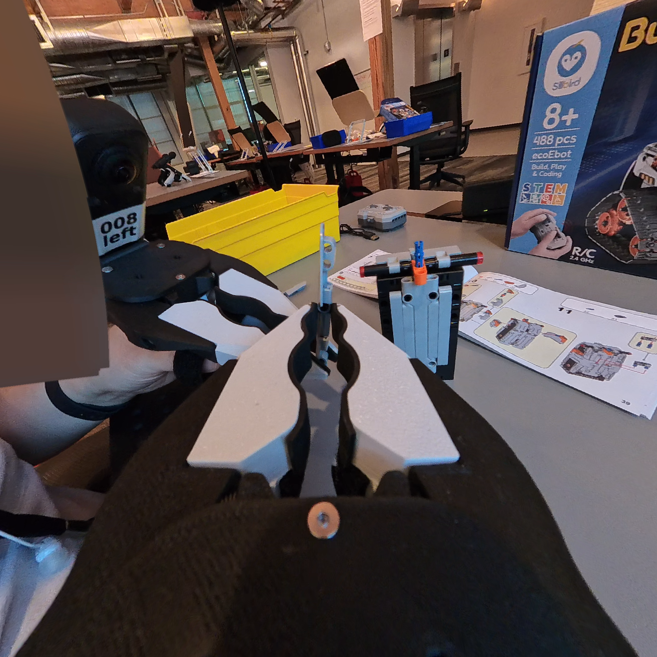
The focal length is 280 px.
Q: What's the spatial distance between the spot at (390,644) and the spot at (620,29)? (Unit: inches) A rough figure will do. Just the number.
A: 16
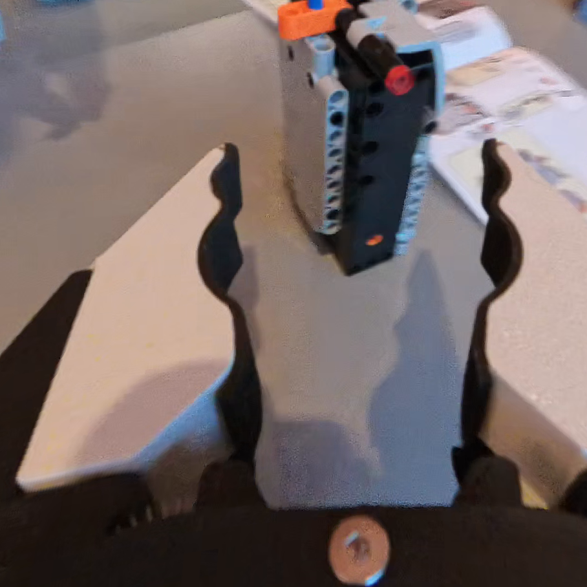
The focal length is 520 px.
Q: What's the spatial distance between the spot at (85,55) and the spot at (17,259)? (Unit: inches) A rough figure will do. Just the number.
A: 6
